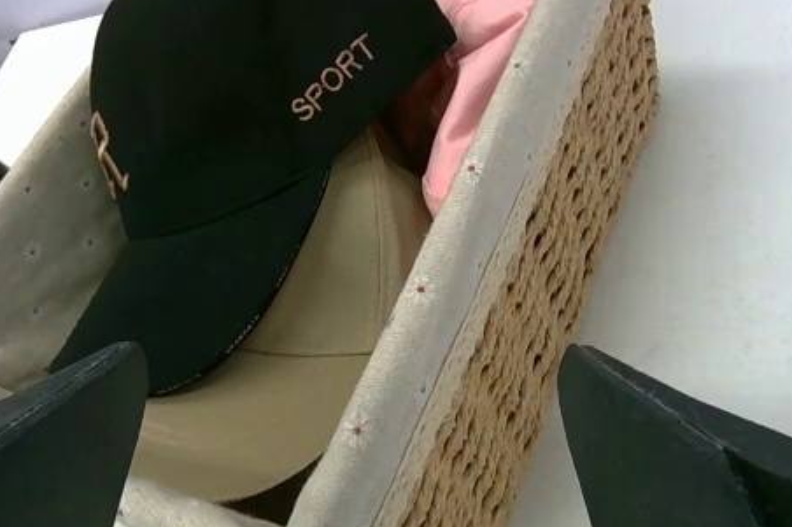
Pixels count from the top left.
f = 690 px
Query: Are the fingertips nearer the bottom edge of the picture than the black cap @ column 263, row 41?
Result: Yes
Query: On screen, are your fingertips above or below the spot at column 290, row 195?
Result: Below
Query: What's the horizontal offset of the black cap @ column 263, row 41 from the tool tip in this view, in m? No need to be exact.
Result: 0.03 to the left
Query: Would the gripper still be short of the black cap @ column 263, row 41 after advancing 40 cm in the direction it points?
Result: No
